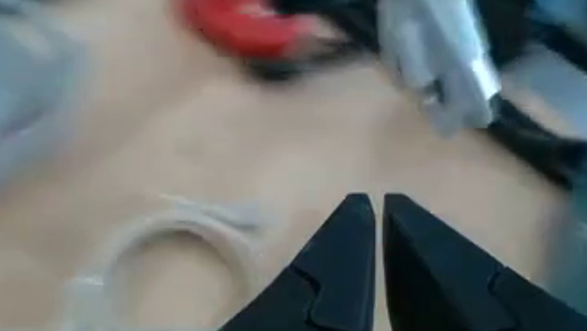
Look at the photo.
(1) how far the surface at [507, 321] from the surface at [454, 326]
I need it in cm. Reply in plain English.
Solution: About 0.7 cm.
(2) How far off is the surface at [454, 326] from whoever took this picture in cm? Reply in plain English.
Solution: I'd say 6.7 cm.
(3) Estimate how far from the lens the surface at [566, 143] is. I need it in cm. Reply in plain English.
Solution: Roughly 69.4 cm from the viewpoint.
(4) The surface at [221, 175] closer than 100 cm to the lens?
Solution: yes
